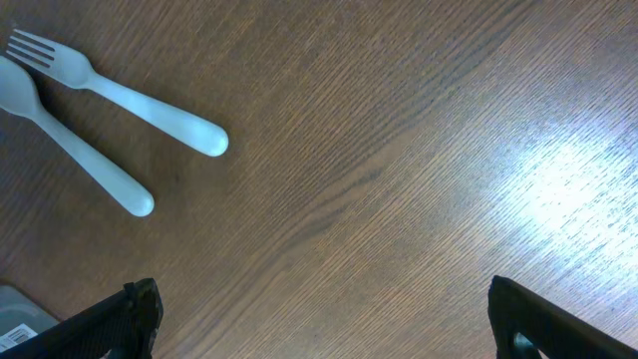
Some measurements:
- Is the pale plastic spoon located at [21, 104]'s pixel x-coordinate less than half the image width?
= yes
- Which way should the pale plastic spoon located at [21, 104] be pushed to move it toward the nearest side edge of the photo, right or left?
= left
